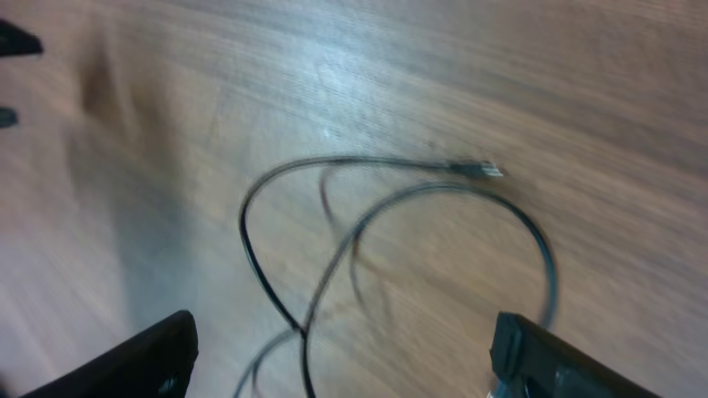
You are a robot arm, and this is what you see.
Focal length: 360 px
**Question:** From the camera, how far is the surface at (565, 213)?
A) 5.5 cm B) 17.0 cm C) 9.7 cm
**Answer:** B

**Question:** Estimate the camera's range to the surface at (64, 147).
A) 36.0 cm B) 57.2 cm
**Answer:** A

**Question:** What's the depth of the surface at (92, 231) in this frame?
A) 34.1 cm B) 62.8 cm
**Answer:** A

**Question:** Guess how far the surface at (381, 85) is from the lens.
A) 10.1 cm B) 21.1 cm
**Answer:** B

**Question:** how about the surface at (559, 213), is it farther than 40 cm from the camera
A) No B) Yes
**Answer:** A

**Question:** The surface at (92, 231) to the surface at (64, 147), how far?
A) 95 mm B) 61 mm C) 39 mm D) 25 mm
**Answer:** A

